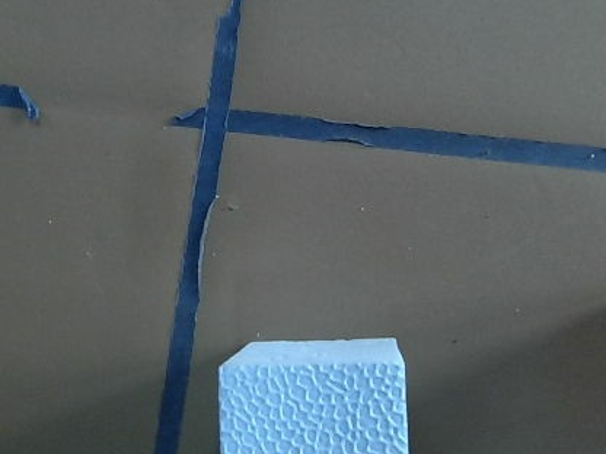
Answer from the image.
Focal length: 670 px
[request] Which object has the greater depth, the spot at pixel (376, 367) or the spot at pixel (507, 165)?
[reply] the spot at pixel (507, 165)
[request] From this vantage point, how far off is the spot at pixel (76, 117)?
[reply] 28.9 cm
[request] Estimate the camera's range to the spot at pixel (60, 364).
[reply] 28.6 cm
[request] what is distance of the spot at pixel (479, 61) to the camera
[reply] 27.4 cm
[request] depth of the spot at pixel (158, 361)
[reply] 28.2 cm
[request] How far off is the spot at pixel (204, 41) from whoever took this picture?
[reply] 28.5 cm
